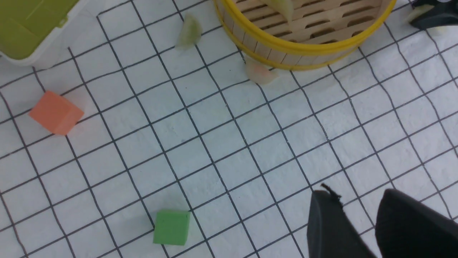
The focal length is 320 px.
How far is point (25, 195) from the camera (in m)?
0.386
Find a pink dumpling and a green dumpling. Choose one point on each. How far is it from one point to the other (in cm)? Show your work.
Pink dumpling: at (259, 73), depth ≈ 41.4 cm
Green dumpling: at (188, 30), depth ≈ 41.9 cm
Difference across the image ≈ 10.8 cm
Depth difference = 41.9 - 41.4 = 0.5 cm
Straight-line distance = √(difference across the image² + depth difference²) = √(10.8² + 0.5²) = 10.8 cm
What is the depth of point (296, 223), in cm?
39.8
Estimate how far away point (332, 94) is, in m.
0.424
